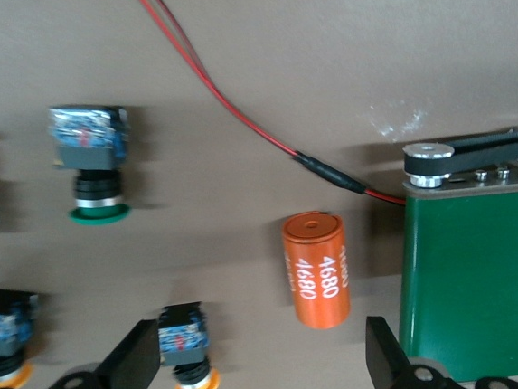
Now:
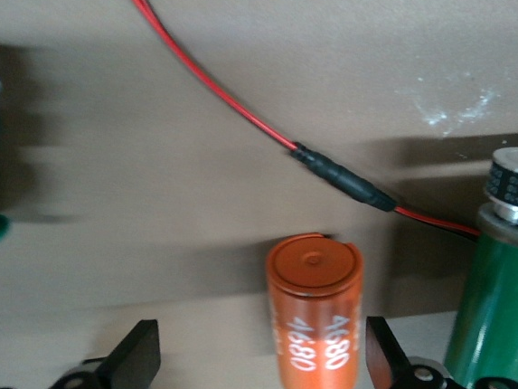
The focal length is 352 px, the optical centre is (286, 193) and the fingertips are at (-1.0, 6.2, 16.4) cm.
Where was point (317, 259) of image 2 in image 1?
[314, 224]
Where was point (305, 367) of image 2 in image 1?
[309, 296]
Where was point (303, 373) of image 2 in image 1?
[309, 301]
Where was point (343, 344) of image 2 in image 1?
[333, 279]
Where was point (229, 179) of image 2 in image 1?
[257, 177]
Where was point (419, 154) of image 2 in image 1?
[379, 155]
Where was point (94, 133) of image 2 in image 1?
[178, 152]
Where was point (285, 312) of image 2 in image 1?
[294, 257]
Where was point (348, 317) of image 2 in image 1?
[335, 259]
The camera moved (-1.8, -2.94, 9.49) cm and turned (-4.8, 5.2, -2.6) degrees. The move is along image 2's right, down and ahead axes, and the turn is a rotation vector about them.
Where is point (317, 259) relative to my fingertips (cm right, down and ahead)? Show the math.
Match in image 1: (314, 224)
Lens distortion: small
With the camera's turn undone = (314, 224) rotated by (4.8, -5.2, 2.6) degrees = (281, 195)
Shift in y = 195 - 259 = -64 px
Pixels from centre = 195 - 193 = 2 px
Depth = (focal length * move down - pixels from centre * move ahead) / shift = (352 * (-2.94) - 2 * 9.49) / (-64) = (-1034.88 - 18.98) / (-64) = -1053.86 / (-64) = 16.5 cm
Right of the camera = (x - centre x) * depth / focal length = (317 - 286) * 16.5 / 352 = 1.5 cm
Down from the camera = (y - centre y) * depth / focal length = (259 - 193) * 16.5 / 352 = 3.1 cm
From the fingertips = (right, down, depth) - fingertips = (1.5, 3.1, 16.5) - (-1.0, 6.2, 16.4) = (2.5, -3.1, 0.1) cm
Between the fingers? no
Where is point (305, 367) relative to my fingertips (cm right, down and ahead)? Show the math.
Match in image 1: (309, 296)
Lens distortion: small
With the camera's turn undone = (309, 296) rotated by (4.8, -5.2, 2.6) degrees = (273, 265)
Shift in y = 265 - 367 = -102 px
Pixels from centre = 265 - 193 = 72 px
Depth = (focal length * move down - pixels from centre * move ahead) / shift = (352 * (-2.94) - 72 * 9.49) / (-102) = (-1034.88 - 683.28) / (-102) = -1718.16 / (-102) = 16.8 cm
Right of the camera = (x - centre x) * depth / focal length = (305 - 286) * 16.8 / 352 = 0.9 cm
Down from the camera = (y - centre y) * depth / focal length = (367 - 193) * 16.8 / 352 = 8.3 cm
From the fingertips = (right, down, depth) - fingertips = (0.9, 8.3, 16.8) - (-1.0, 6.2, 16.4) = (1.9, 2.1, 0.4) cm
Between the fingers? no
